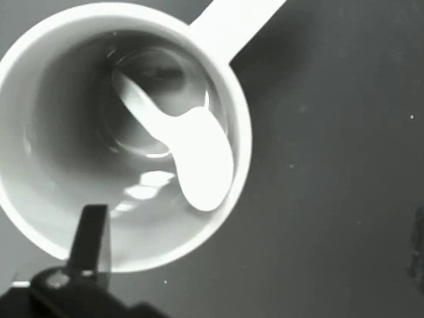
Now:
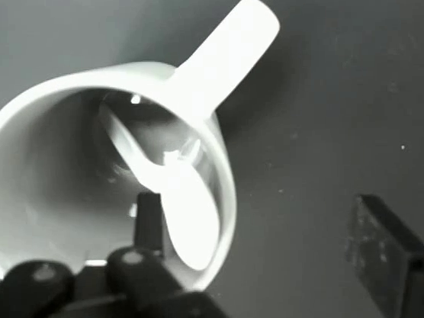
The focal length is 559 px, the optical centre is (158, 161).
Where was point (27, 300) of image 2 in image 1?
on the gripper
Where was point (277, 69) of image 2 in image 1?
[284, 43]
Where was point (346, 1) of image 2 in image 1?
out of view
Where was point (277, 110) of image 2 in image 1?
[285, 85]
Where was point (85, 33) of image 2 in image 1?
hidden
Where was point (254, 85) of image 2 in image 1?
[261, 60]
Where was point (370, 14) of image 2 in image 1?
out of view
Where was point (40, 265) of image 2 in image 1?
on the gripper
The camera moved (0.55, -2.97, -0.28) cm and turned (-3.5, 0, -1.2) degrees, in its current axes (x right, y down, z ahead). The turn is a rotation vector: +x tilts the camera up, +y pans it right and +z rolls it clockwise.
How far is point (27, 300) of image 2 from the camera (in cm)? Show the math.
Match in image 1: it moves with the camera, so can't triangulate
Depth by eye: about 10.7 cm
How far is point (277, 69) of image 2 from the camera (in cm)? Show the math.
Match in image 1: (284, 43)
Lens distortion: small
Corrected for the turn = (284, 43) rotated by (3.5, 0, 1.2) degrees = (289, 10)
Shift in y = 10 - 69 = -59 px
Pixels from centre = 10 - 161 = -151 px
Depth = (focal length * move down - pixels from centre * move ahead) / shift = (559 * (-2.97) - (-151) * (-0.28)) / (-59) = (-1660.23 - 42.28) / (-59) = -1702.51 / (-59) = 28.9 cm
